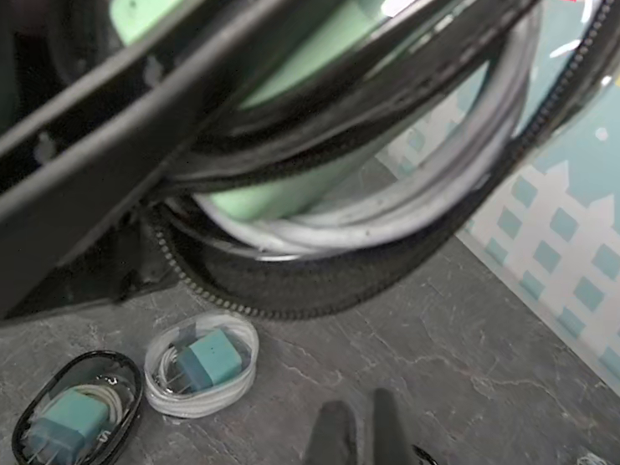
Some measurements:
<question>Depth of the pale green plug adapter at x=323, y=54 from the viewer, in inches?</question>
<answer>Approx. 2.6 inches</answer>
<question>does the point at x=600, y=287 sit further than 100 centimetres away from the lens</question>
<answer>No</answer>
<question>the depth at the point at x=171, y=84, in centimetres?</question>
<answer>Approx. 6.4 centimetres</answer>
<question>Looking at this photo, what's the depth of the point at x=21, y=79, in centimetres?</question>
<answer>Approx. 8.5 centimetres</answer>
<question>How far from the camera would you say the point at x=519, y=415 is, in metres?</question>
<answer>Approx. 0.588 metres</answer>
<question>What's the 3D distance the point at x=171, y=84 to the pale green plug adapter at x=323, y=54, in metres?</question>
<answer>Approx. 0.018 metres</answer>
